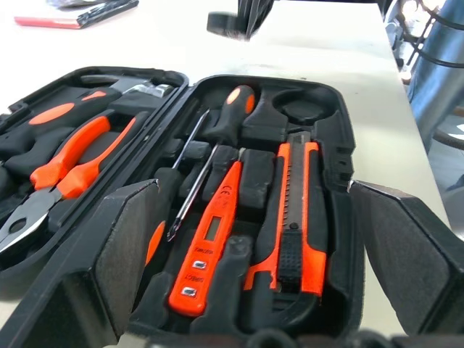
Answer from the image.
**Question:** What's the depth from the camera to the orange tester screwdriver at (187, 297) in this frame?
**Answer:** ~12.9 cm

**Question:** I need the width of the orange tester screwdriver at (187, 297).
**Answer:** ~1.7 cm

